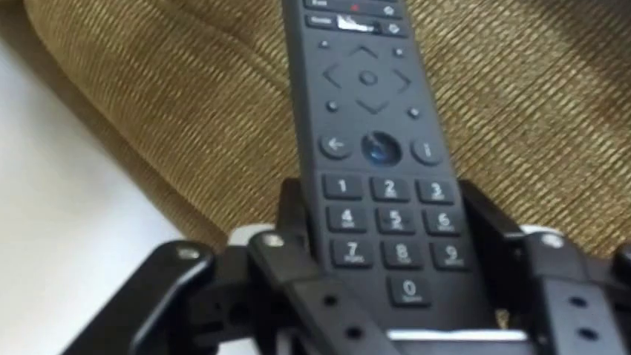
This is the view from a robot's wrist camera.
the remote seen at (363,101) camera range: 17 centimeters
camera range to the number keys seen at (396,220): 15 centimeters
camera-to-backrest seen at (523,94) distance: 27 centimeters
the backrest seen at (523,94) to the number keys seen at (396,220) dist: 16 centimeters
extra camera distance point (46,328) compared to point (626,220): 14 centimeters
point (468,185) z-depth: 16 centimeters
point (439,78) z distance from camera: 28 centimeters
